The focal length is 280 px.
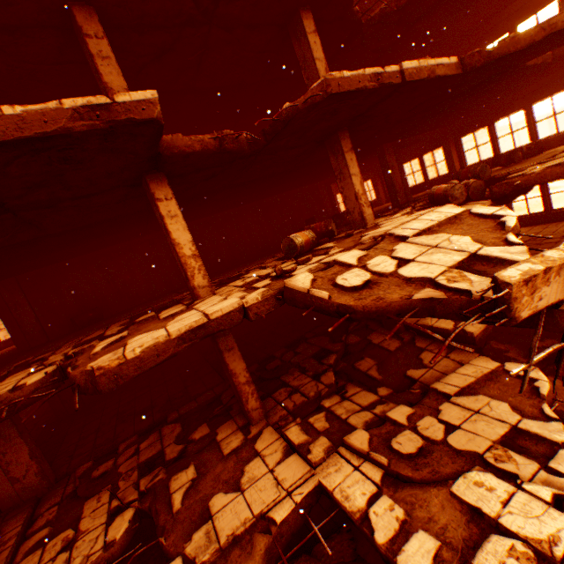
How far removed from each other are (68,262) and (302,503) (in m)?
11.8

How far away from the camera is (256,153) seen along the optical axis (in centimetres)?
690

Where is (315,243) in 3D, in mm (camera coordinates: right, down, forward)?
(882, -1023, 7527)

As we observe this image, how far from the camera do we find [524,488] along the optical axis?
3377 millimetres

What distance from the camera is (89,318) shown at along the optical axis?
416 inches

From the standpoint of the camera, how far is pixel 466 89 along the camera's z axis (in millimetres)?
8266

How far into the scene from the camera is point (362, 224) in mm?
8016

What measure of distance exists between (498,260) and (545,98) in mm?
12629

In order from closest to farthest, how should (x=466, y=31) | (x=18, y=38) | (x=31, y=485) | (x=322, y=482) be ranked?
(x=322, y=482) < (x=18, y=38) < (x=31, y=485) < (x=466, y=31)

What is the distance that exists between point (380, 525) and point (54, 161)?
6.43 meters

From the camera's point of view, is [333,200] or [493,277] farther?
[333,200]

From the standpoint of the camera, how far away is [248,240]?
14.6 meters

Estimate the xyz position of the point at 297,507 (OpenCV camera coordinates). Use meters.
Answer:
(0.24, 3.46, 4.33)

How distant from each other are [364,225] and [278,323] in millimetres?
6281

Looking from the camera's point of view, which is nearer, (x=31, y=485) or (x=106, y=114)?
(x=106, y=114)

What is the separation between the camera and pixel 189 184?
705 centimetres

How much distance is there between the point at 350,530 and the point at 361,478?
2664 mm

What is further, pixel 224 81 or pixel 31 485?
pixel 224 81

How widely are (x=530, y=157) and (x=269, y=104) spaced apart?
1055 centimetres

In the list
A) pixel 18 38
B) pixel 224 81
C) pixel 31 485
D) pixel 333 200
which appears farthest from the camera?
pixel 333 200

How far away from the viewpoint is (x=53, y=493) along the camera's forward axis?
6723 millimetres

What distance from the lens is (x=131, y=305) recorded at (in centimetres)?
1213

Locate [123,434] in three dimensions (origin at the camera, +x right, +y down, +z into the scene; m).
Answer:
(-4.53, 4.35, 8.07)
